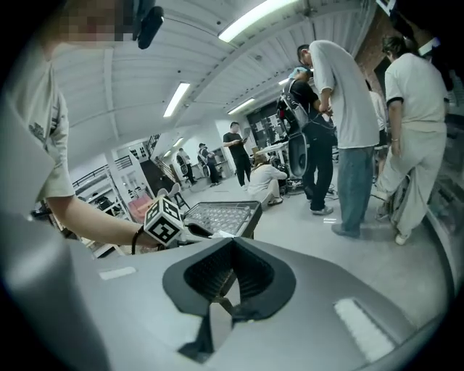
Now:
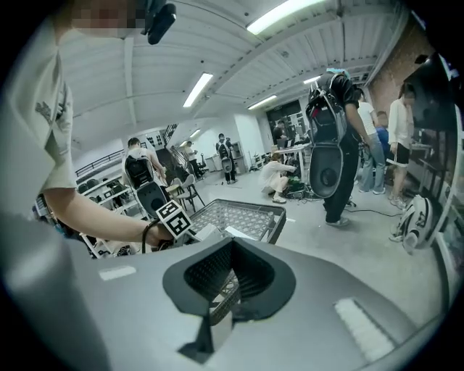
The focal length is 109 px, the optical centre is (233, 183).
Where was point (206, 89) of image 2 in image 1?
[185, 98]
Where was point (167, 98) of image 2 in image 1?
[148, 110]
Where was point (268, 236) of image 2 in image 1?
[244, 228]
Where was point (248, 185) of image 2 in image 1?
[234, 187]
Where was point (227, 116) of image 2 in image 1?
[208, 122]
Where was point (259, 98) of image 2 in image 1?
[237, 102]
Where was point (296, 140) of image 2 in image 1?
[276, 139]
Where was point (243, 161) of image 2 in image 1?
[228, 165]
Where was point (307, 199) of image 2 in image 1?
[290, 193]
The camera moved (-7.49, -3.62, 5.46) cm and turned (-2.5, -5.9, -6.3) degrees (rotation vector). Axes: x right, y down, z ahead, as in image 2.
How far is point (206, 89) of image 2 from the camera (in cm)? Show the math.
In image 1: (185, 98)
Lens distortion: too large to triangulate
Depth by eye ~ 244.3 cm
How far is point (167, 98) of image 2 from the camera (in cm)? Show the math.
In image 1: (148, 110)
Lens distortion: too large to triangulate
Depth by eye ~ 218.6 cm
